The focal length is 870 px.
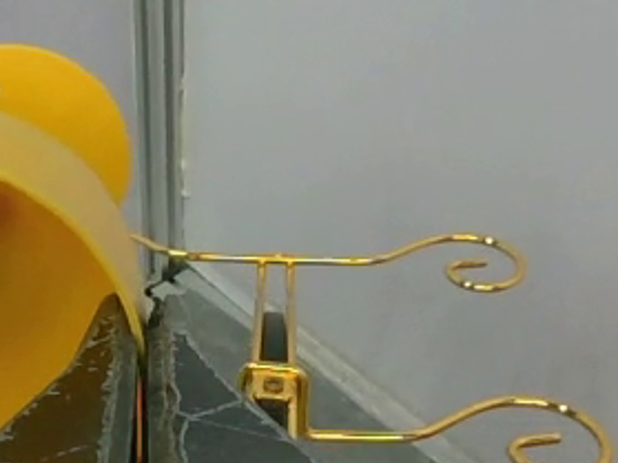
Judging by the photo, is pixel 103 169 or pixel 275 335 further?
pixel 275 335

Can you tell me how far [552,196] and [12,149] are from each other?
44.9cm

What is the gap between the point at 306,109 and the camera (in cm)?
66.2

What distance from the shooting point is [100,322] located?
124mm

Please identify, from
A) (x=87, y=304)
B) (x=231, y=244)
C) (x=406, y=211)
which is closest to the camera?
(x=87, y=304)

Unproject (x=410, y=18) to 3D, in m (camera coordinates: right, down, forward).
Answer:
(0.062, -0.134, 0.563)

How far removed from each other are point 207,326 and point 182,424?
0.700m

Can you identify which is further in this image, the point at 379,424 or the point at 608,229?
the point at 379,424

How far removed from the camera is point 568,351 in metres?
0.571

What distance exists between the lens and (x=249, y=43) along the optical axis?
683 millimetres

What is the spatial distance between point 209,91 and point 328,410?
285 millimetres

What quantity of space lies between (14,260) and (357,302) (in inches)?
20.97

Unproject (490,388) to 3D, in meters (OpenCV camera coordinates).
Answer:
(0.123, 0.109, 0.632)

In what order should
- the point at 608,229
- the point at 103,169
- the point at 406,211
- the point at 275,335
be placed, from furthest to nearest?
the point at 406,211
the point at 608,229
the point at 275,335
the point at 103,169

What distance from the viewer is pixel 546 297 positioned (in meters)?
0.569

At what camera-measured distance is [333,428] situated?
69.7cm

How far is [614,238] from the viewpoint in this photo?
519 millimetres

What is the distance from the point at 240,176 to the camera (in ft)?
2.470

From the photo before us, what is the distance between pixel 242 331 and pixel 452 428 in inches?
8.08

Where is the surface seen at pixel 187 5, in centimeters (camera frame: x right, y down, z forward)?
(-10.3, -19.1, 72.1)

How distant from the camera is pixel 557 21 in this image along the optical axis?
494 millimetres

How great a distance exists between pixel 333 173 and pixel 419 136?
9.4cm

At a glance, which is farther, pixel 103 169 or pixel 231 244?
pixel 231 244
